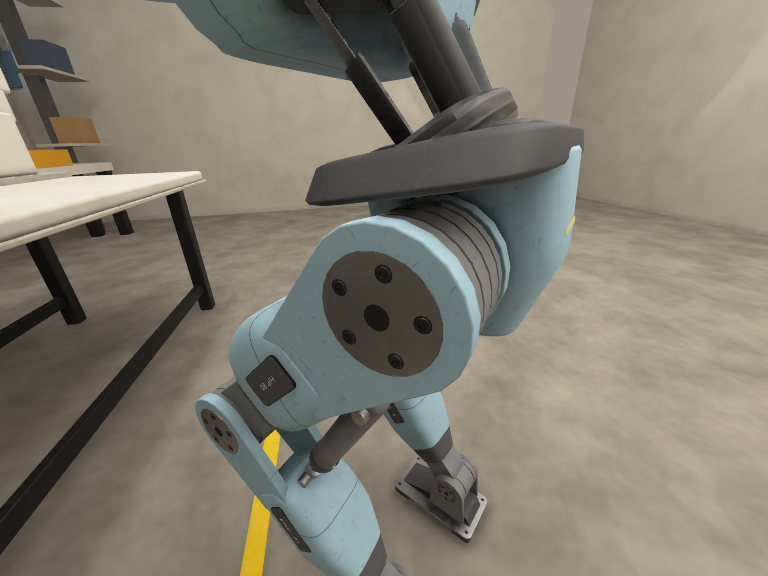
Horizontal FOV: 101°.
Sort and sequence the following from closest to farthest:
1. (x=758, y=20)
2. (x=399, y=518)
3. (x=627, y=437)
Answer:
(x=399, y=518) → (x=627, y=437) → (x=758, y=20)

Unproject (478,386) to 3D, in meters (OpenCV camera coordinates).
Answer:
(0.376, 0.392, 1.263)

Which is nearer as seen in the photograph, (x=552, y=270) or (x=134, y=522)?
(x=552, y=270)

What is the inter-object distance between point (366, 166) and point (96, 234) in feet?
15.58

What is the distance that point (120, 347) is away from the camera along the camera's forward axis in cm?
158.9

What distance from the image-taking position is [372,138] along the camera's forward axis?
15.048 ft

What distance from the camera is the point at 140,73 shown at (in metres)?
3.82

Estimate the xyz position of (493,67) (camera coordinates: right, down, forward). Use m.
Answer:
(1.553, -3.128, 4.501)

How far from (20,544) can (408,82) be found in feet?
16.91

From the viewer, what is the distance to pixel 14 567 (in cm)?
75.7

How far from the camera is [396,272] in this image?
0.721 feet

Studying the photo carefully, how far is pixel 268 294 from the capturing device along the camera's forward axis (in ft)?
6.89

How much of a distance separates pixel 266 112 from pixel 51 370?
12.739 feet

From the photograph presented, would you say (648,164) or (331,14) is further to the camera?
(648,164)

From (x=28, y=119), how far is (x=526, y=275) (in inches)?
235.04

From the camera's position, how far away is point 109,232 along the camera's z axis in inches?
150.71

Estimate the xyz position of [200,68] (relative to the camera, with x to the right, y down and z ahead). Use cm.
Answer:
(-226.0, -270.3, 390.9)

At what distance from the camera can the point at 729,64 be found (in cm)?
306.3

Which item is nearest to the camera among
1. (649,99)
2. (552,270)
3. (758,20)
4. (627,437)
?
(552,270)

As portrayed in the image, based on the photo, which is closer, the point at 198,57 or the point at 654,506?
the point at 654,506

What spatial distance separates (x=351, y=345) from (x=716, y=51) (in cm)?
501.0

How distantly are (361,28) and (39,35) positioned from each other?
557.4 cm

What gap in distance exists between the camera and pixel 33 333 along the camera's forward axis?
1737 mm
